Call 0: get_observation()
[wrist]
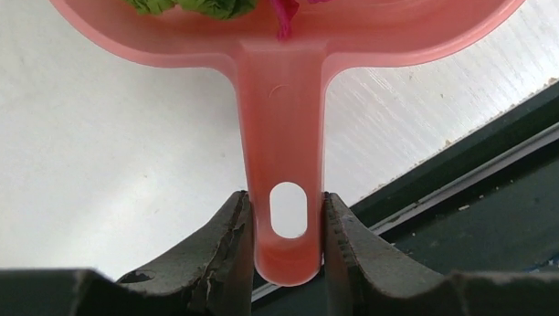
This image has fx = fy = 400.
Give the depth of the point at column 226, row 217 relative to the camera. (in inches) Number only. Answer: 4.5
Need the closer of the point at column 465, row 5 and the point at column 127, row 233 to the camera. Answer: point at column 465, row 5
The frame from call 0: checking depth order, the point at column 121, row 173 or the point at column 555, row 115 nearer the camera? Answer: point at column 555, row 115
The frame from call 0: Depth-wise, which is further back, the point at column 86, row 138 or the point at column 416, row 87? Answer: point at column 86, row 138
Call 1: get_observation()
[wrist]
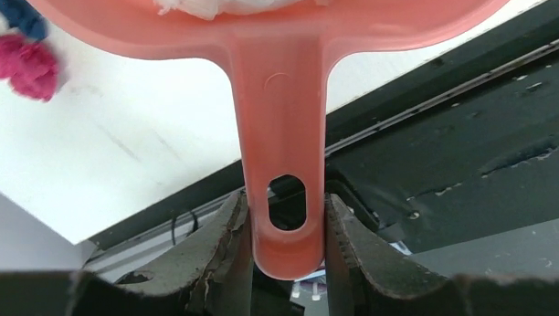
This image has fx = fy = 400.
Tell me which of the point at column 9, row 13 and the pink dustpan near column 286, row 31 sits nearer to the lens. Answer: pink dustpan near column 286, row 31
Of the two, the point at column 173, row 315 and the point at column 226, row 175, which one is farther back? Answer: point at column 226, row 175
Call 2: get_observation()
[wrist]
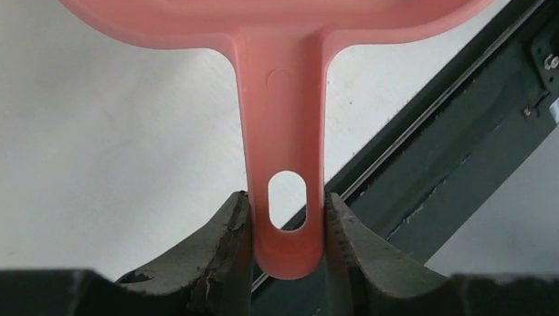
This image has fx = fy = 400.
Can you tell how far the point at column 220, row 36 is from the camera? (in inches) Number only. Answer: 4.3
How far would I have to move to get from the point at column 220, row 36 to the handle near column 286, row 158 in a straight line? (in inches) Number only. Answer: 1.6
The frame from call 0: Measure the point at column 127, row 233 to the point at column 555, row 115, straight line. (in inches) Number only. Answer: 8.9
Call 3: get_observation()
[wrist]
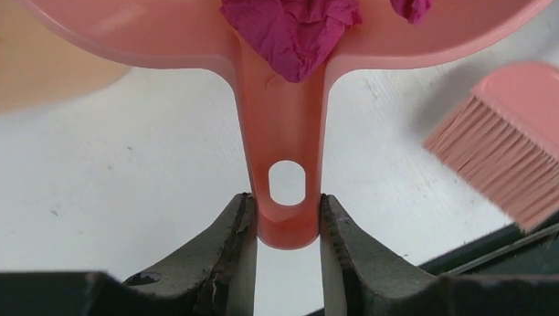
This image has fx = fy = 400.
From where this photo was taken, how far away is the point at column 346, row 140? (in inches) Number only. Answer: 16.1
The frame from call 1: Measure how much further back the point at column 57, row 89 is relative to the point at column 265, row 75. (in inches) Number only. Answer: 8.5
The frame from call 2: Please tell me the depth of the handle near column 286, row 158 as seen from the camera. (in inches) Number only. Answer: 4.9
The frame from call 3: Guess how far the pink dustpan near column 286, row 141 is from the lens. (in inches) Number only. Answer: 5.0
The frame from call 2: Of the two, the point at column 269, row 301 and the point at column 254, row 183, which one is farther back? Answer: point at column 269, row 301
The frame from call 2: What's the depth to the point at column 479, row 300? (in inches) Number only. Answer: 1.3
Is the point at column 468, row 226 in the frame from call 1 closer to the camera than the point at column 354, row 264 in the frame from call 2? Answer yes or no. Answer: no
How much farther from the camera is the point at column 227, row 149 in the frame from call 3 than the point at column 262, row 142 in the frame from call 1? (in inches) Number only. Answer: 12.3
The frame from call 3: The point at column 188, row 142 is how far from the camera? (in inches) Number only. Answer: 17.3
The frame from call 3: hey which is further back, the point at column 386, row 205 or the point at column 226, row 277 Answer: point at column 386, row 205
